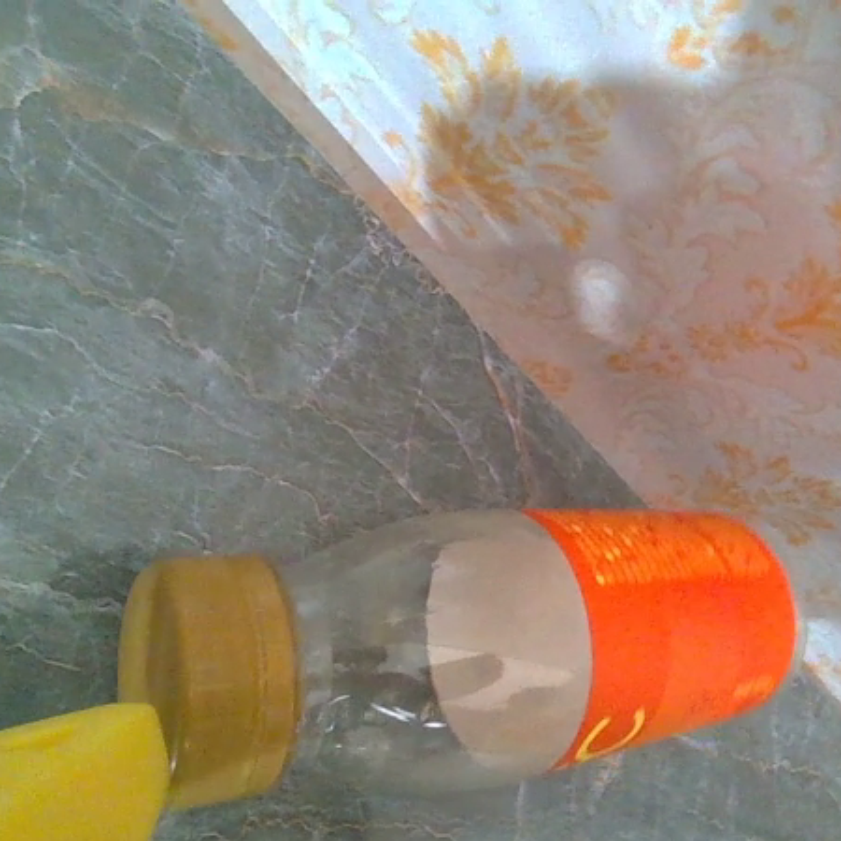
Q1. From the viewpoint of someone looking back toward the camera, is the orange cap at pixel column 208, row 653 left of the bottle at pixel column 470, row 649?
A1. no

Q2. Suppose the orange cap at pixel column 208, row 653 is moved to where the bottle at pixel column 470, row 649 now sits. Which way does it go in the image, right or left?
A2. right

